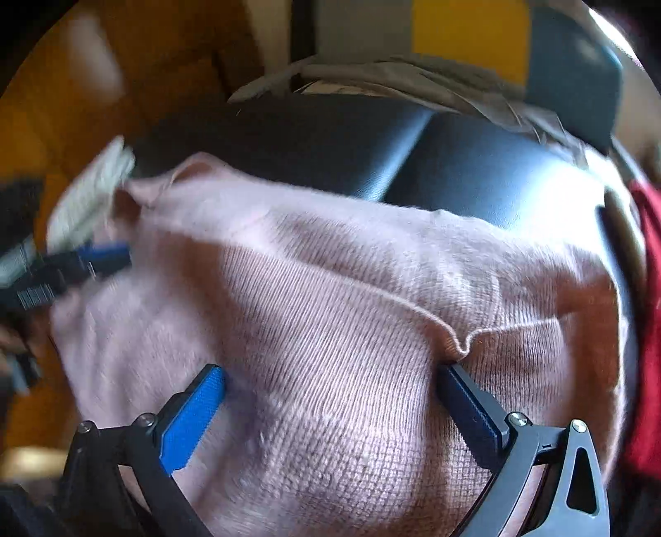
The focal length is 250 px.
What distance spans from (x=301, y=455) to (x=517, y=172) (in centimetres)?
34.0

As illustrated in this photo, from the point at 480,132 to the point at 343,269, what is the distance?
333mm

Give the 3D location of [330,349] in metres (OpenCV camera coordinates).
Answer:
(0.001, 0.027, 0.101)

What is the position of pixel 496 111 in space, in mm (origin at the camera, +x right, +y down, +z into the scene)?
(440, -453, 441)

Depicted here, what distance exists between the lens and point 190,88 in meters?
0.775

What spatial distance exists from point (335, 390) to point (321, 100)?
1.491 ft

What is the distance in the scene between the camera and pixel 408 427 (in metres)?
0.085

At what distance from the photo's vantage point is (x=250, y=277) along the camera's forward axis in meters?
0.118

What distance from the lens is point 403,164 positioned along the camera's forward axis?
0.790 feet

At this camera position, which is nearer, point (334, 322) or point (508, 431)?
point (508, 431)

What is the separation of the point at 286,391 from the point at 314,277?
0.053 meters

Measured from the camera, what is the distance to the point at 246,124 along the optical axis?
0.359m

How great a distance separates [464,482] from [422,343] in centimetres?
6.4

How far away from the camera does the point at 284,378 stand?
95 mm

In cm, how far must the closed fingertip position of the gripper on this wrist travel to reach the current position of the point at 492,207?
20.1

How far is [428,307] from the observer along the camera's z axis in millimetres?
106

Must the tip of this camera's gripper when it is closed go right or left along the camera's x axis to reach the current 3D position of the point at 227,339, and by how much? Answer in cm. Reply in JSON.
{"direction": "left", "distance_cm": 5.0}

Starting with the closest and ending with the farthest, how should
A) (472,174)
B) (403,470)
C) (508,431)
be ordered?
1. (508,431)
2. (403,470)
3. (472,174)

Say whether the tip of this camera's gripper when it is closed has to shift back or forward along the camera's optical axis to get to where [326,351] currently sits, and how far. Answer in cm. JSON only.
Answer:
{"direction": "back", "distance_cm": 2.9}

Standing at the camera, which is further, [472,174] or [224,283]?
[472,174]

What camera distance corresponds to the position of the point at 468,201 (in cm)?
20.4

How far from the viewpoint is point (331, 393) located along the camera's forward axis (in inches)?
3.58

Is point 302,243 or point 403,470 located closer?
point 403,470

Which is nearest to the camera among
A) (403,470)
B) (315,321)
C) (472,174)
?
(403,470)

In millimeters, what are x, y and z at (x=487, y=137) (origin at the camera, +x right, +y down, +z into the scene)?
(223, -206, 262)

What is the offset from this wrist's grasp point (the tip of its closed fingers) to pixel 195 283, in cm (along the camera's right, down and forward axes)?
(-7.9, -3.7, 0.4)
